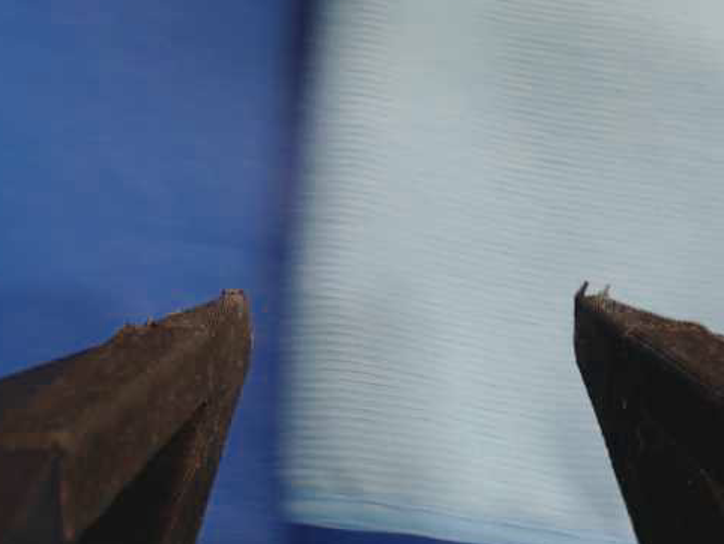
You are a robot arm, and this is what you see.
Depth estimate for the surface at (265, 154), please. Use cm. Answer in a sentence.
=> The estimated depth of the surface at (265, 154) from the camera is 22.2 cm.
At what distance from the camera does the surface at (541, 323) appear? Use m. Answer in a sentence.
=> The surface at (541, 323) appears at a camera distance of 0.210 m.
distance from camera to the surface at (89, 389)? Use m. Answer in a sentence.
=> The surface at (89, 389) sits 0.098 m from the camera.
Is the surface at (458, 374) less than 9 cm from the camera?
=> No
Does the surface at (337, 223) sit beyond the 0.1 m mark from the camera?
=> Yes
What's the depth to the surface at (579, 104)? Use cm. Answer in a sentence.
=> The distance between the lens and the surface at (579, 104) is 21.9 cm.
